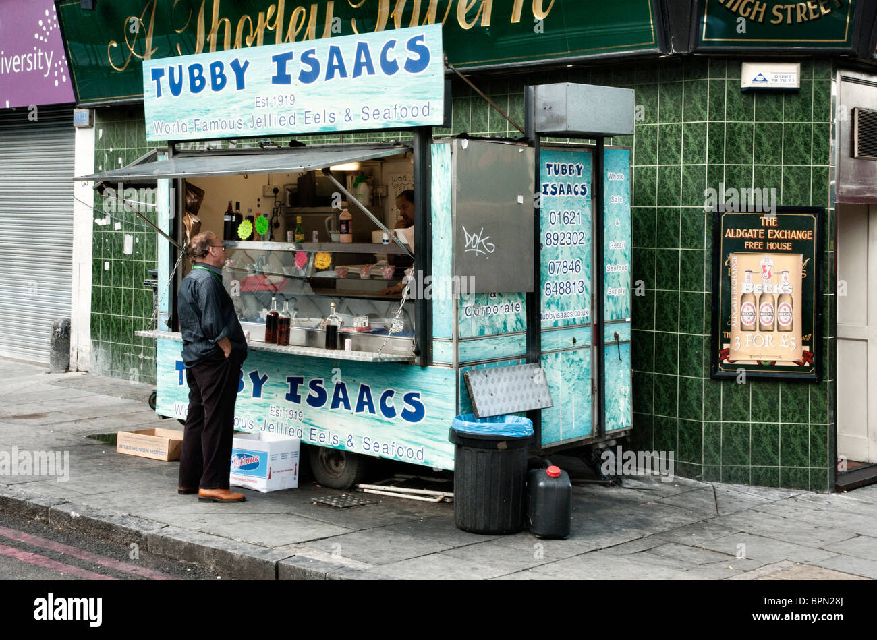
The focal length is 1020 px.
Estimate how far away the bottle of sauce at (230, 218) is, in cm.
915.6
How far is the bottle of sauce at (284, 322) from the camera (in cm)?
810.2
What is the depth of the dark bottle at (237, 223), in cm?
920.3
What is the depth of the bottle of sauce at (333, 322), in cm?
776.6
